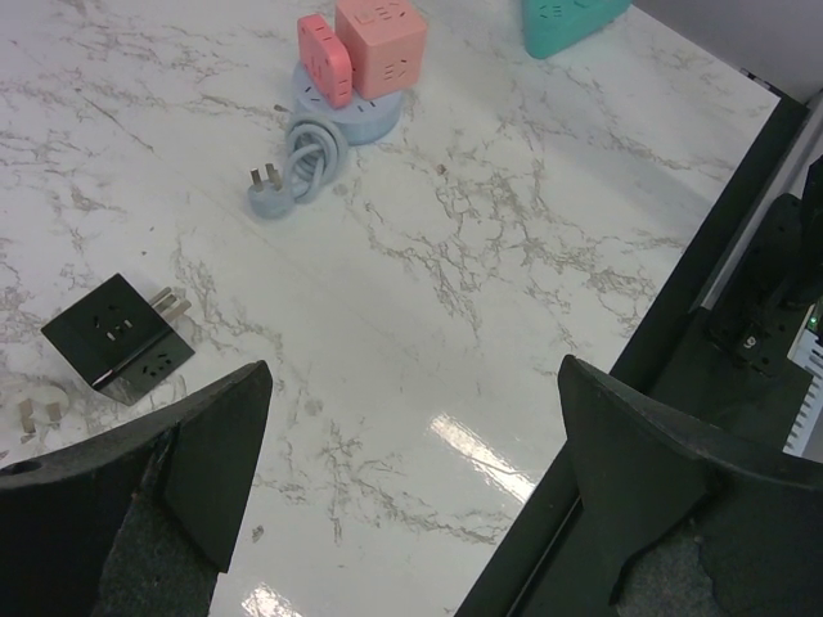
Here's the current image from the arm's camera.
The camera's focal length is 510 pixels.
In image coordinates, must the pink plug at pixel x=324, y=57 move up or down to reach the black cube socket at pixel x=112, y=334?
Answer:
down
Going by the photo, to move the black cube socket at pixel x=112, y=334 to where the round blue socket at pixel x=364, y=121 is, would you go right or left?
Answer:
right
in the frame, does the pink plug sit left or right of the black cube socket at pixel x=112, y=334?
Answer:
right
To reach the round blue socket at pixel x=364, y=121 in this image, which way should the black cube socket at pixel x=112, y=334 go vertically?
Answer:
up
